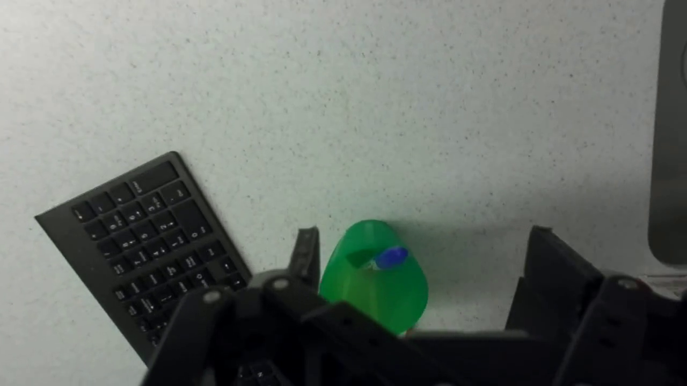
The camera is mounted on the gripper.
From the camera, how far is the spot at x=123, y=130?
I'd say 33.1 cm.
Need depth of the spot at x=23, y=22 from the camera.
Looks like 30.5 cm.
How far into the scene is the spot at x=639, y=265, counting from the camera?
The camera is 36.1 cm from the spot at x=639, y=265.
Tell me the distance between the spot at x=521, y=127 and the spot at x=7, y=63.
Looks like 41.6 cm.
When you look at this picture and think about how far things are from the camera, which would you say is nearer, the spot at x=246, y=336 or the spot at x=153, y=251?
The spot at x=246, y=336.
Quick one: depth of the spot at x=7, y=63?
31.5 cm from the camera.
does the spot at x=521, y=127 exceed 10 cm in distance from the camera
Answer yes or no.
yes
